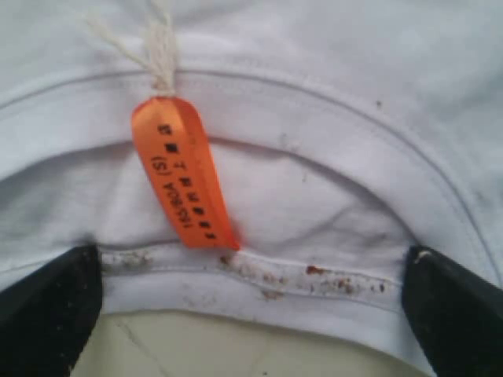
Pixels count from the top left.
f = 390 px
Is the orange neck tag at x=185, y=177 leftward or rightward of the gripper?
left

